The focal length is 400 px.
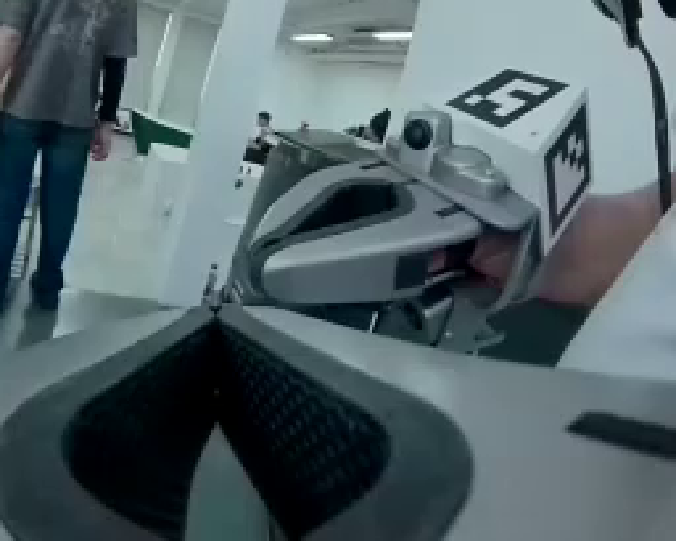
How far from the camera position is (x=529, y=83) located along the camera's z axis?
0.21m

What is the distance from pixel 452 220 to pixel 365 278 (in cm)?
5.0

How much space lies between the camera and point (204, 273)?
6.671ft

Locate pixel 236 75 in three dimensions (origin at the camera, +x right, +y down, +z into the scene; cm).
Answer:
(-43.4, -87.5, 163.1)

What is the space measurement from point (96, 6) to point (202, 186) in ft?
3.21

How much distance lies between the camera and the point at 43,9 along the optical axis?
86.1 centimetres

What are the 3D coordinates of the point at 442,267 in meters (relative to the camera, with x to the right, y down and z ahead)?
(0.051, 0.000, 0.211)

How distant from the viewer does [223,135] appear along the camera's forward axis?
1.74m

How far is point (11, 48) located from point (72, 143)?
1.415ft

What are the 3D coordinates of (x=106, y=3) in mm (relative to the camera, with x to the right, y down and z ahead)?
(-769, -890, 996)

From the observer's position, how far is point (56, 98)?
41.67 inches

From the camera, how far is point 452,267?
216 mm

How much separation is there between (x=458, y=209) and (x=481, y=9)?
2014mm

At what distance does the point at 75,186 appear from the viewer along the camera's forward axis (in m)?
1.33

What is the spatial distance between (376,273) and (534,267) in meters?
0.10

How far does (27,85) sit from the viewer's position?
97.7 centimetres

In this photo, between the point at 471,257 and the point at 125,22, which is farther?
the point at 125,22

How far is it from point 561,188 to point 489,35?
1.91 m

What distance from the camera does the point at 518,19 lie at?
1563 mm
